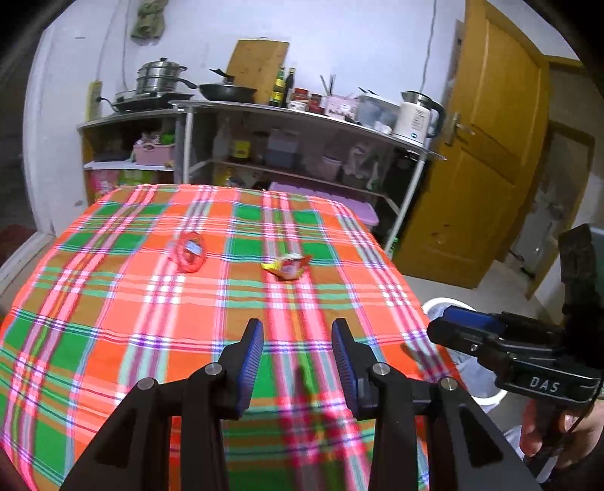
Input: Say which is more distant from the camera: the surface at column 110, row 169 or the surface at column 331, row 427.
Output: surface at column 110, row 169
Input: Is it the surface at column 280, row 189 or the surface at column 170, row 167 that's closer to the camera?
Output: surface at column 170, row 167
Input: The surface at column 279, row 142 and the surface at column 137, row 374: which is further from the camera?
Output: surface at column 279, row 142
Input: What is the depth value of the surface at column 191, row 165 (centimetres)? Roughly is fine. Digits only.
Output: 93
